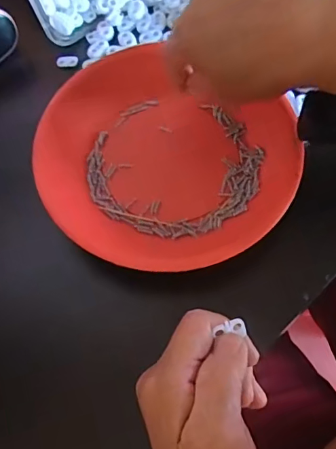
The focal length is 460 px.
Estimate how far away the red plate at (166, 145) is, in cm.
35.2
